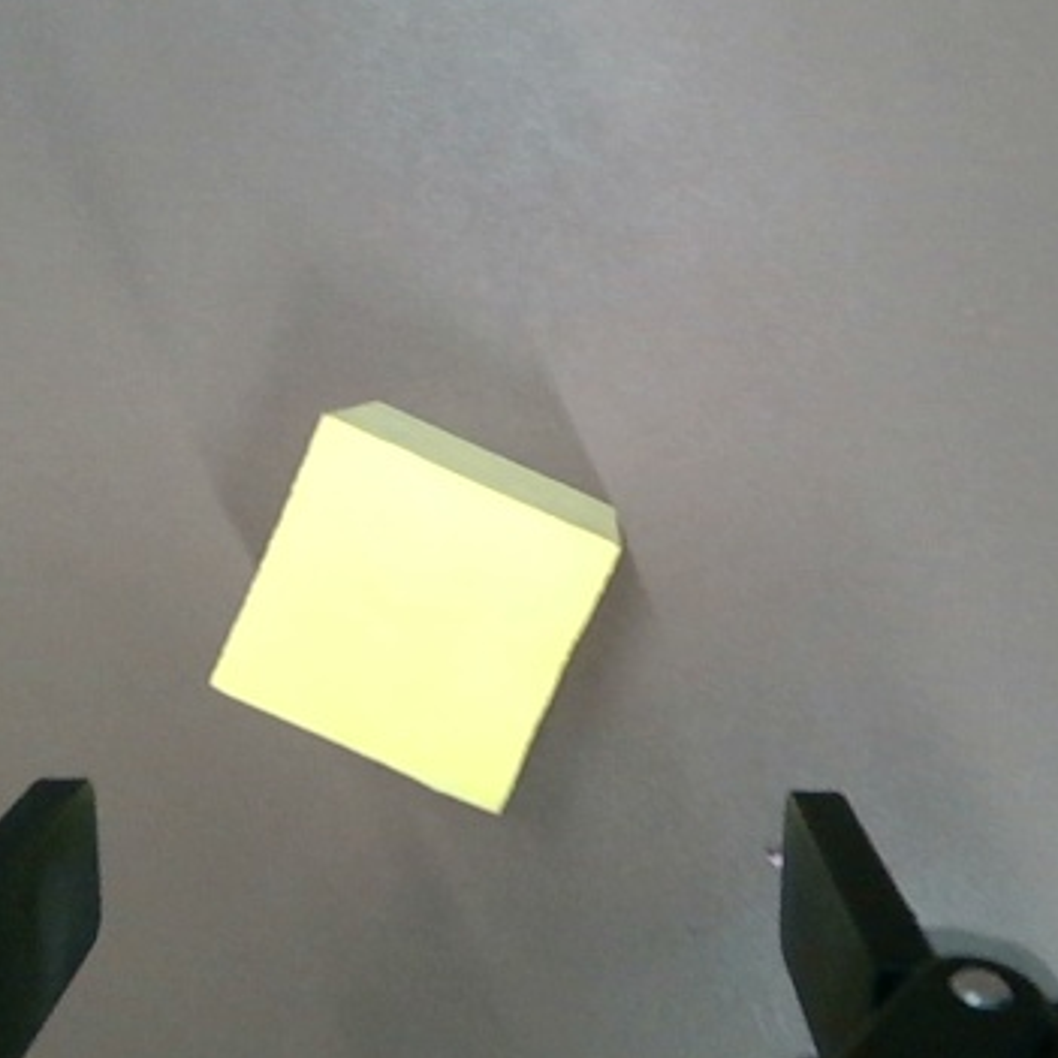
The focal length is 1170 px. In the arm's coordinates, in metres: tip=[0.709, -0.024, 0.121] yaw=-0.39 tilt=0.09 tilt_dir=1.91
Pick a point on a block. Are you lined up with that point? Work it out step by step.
Block: pixel (429, 583)
Spot straight below the gripper: (484, 716)
Gap right in the image ≈ -0.010 m
Gap up in the image ≈ 0.026 m
Image right, in the arm's axes = (cos(yaw), sin(yaw)) = (cos(-0.39), sin(-0.39)) = (0.925, -0.380)
Image up, in the arm's axes = (-sin(yaw), cos(yaw)) = (0.380, 0.925)
Move = gap right × image right + gap up × image up = -0.010 × (0.925, -0.380) + 0.026 × (0.380, 0.925) = (0.001, 0.028) m
New position = tip + move = (0.709, -0.024) + (0.001, 0.028) = (0.710, 0.004) m
Length of the move = √(0.001² + 0.028²) = 0.028 m
Lined up (within 0.02 m)? 0.028 ≥ 0.02, so no
